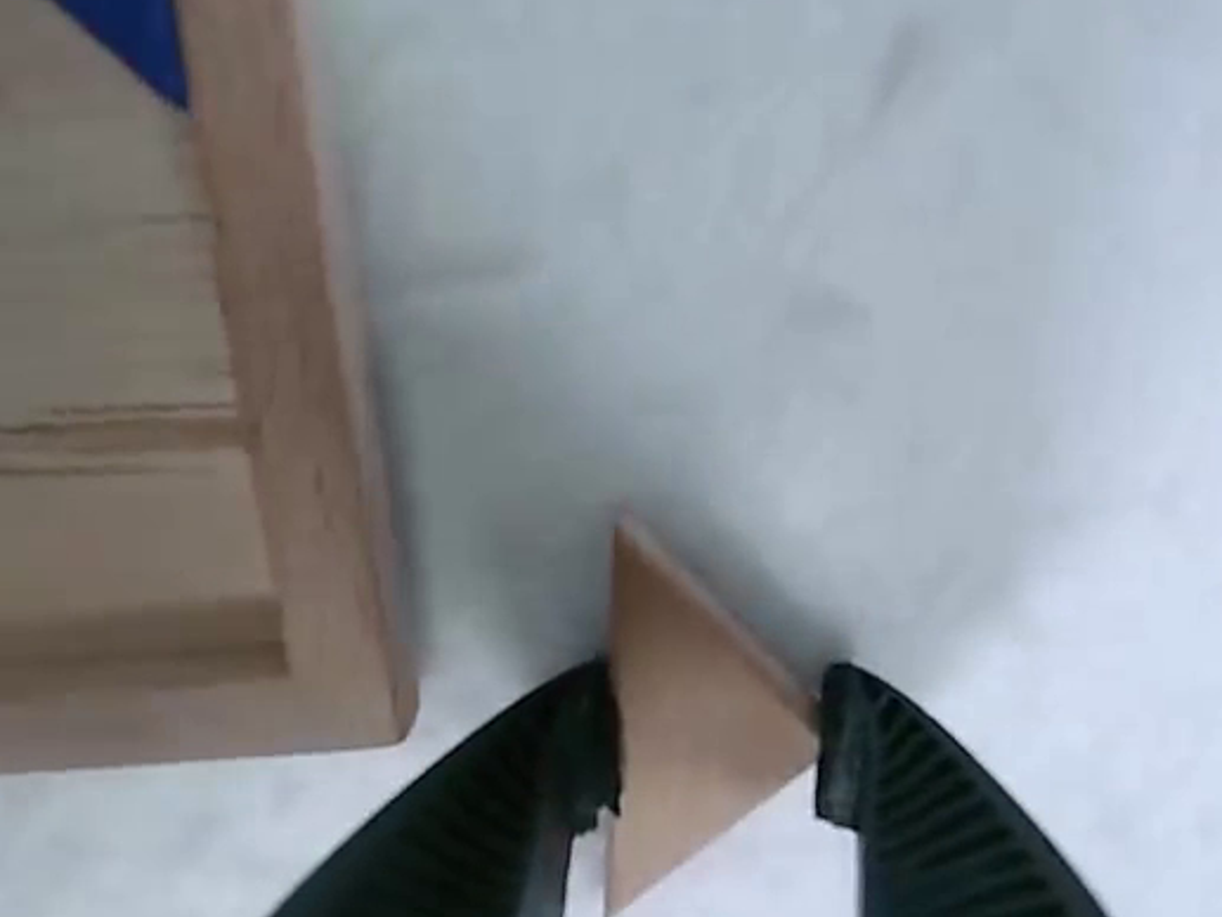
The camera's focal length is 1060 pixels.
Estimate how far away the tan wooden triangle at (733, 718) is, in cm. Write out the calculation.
Actual span ≈ 2.2 cm
Edge pixels: (619, 717), (813, 719)
Apparent span = sqrt((813 - 619)^2 + (719 - 717)^2) = 194 px
Depth = focal length * actual span / apparent span = 1060 * 2.2 / 194 = 12.0 cm
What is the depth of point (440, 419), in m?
0.112
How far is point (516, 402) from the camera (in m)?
0.111
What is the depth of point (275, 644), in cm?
12.0
